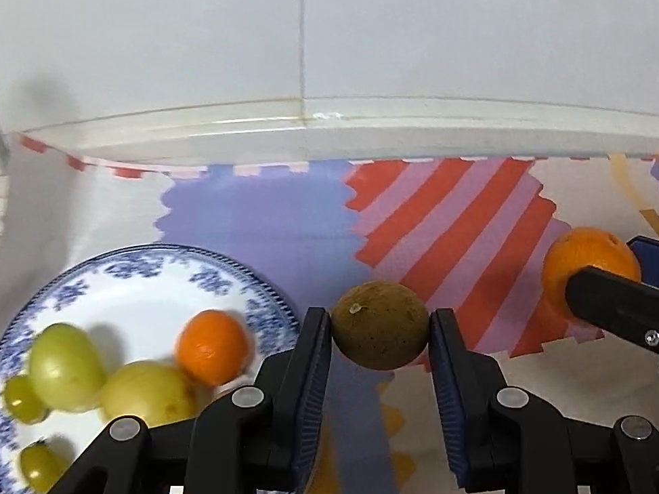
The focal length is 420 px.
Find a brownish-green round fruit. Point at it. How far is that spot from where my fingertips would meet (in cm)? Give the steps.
Where the fingertips would meet: at (378, 323), depth ~ 13.1 cm
Brownish-green round fruit: at (380, 325), depth ~ 11.5 cm
Ahead = object depth - fingertip depth = 11.5 - 13.1 = -1.6 cm
Right of the fingertips ~ 0.0 cm
Down from the fingertips ~ -0.4 cm
Straight-line distance = sqrt(ahead**2 + right**2 + down**2) = sqrt((-1.6)**2 + 0.0**2 + (-0.4)**2) = 1.6 cm
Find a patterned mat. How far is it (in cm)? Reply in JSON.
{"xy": [452, 200], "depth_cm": 34.2}
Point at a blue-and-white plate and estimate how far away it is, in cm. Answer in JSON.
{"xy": [139, 276], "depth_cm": 24.5}
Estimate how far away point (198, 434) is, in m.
0.07
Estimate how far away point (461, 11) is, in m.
0.30
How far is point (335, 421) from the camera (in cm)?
19.9
